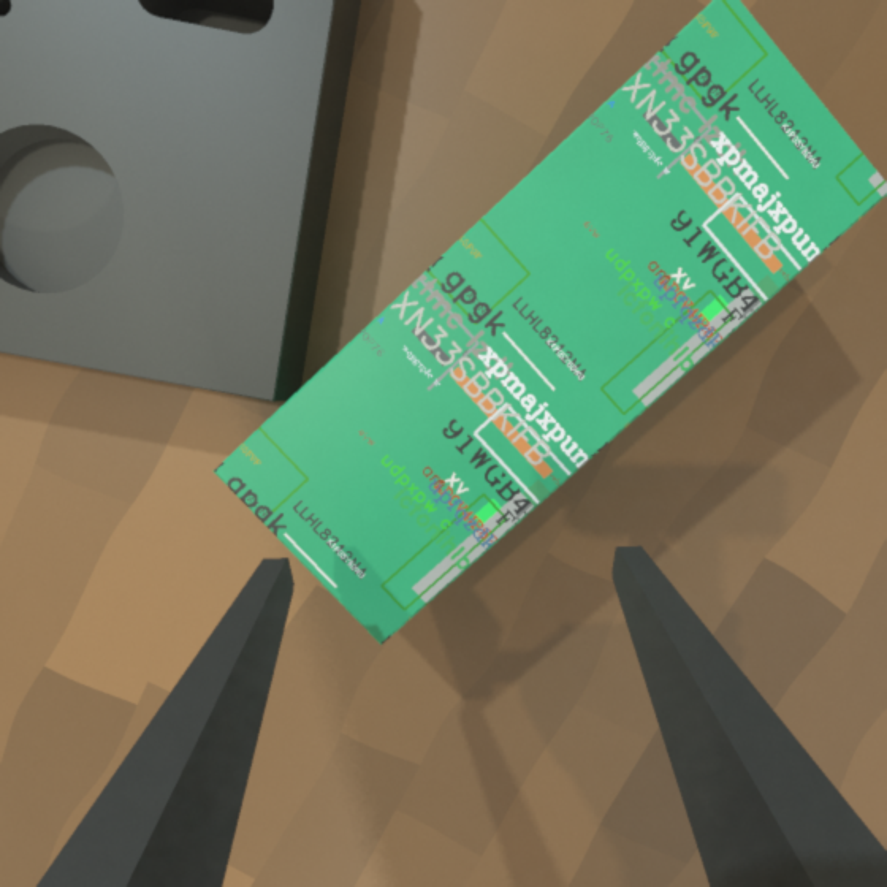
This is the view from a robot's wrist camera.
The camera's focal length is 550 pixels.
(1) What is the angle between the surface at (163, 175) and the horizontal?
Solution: 0 deg
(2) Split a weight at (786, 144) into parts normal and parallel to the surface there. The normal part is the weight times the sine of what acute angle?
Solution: 90 deg
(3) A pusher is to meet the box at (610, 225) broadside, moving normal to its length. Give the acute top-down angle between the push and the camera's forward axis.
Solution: 42 deg
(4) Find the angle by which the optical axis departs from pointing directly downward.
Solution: 5 deg
